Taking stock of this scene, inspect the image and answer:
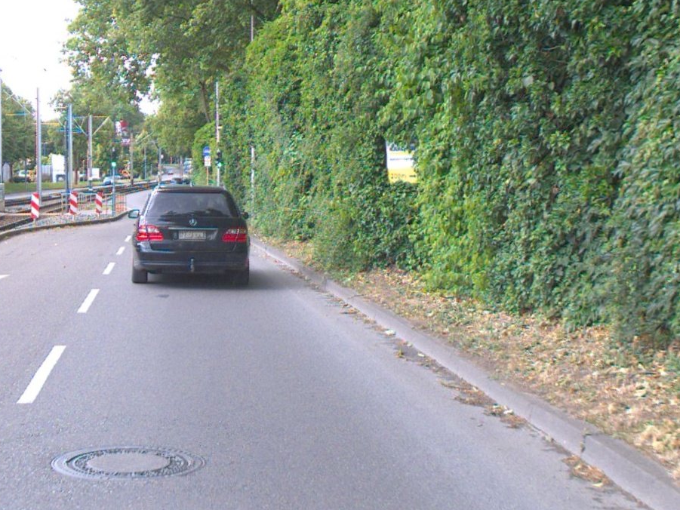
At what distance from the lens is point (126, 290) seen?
17.4 meters

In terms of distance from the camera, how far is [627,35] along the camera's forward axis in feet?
30.6

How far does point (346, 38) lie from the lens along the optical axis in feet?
56.3

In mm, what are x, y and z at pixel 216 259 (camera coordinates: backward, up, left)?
(-17179, -64, 1751)

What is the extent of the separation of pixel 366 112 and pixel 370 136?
4.26 feet

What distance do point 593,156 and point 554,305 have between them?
144 cm

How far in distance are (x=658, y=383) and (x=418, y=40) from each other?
7.13 meters

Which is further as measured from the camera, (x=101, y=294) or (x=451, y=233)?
(x=101, y=294)

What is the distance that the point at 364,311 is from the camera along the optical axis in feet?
49.8

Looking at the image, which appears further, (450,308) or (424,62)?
(424,62)

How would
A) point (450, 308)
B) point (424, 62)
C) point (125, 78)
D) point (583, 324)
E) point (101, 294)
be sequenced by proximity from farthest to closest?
point (125, 78), point (101, 294), point (424, 62), point (450, 308), point (583, 324)

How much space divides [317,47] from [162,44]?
26159 mm

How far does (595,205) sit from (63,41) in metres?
41.6

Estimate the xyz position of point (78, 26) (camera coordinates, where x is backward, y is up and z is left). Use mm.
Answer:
(-48529, 8898, 10627)

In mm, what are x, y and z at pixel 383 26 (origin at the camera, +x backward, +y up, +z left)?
(-16569, 2950, -596)

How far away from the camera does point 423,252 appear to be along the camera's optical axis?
54.8 feet

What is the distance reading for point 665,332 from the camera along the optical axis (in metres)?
9.47

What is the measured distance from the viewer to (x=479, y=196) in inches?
505

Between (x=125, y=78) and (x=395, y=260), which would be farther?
(x=125, y=78)

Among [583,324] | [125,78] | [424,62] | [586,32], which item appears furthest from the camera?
[125,78]

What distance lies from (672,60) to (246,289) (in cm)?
1013

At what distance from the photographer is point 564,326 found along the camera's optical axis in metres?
10.9

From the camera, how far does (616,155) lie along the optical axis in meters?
10.1
